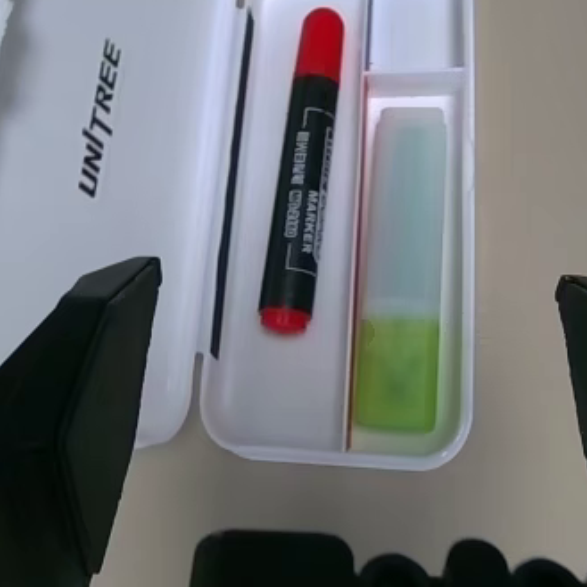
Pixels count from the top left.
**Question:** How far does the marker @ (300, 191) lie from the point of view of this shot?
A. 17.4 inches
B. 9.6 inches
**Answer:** B.

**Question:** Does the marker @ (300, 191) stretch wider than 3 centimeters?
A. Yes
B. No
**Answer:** B.

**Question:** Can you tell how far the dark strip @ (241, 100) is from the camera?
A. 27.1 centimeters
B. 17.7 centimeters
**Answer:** A.

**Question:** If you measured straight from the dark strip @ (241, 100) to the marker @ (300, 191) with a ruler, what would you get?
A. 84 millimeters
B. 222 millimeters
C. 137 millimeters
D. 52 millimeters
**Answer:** D.

